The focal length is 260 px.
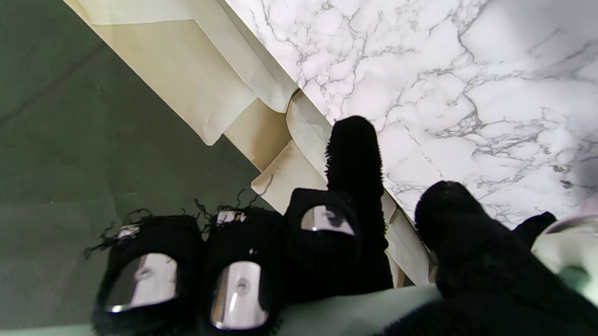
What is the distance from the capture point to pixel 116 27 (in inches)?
15.92

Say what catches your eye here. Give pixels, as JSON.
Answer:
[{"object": "handle", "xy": [354, 313]}]

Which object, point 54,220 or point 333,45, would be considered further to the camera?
point 54,220

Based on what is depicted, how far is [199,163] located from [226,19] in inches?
10.99

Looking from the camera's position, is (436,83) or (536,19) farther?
(436,83)

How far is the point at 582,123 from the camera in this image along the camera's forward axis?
21.9 centimetres

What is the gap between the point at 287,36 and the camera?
1.211ft

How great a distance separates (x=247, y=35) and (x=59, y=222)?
45.6 centimetres

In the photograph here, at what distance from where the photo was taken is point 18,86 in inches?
13.95

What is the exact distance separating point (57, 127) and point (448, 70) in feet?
1.742

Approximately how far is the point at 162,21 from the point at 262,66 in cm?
19.1

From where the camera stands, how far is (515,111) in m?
0.248

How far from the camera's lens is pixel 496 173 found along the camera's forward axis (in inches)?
12.64

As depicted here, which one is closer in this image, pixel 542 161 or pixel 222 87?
pixel 542 161

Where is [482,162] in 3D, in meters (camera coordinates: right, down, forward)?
(0.242, -0.012, 0.323)

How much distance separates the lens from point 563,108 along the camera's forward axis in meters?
0.220

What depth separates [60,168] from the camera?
1.274 ft

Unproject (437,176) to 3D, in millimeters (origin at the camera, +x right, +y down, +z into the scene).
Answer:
(227, 8, 400)
